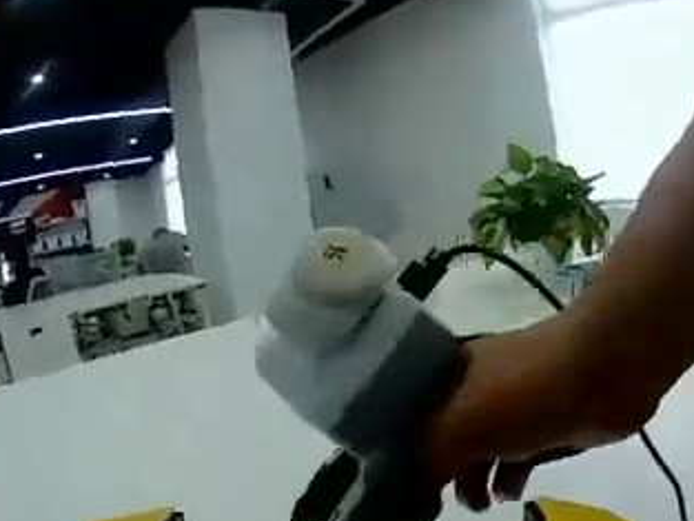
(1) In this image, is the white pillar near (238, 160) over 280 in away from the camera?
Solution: No
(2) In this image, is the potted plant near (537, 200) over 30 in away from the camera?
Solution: Yes
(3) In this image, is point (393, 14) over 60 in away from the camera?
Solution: Yes
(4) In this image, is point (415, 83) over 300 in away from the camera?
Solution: No
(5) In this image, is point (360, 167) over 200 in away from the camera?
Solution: No
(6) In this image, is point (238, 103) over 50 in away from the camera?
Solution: Yes
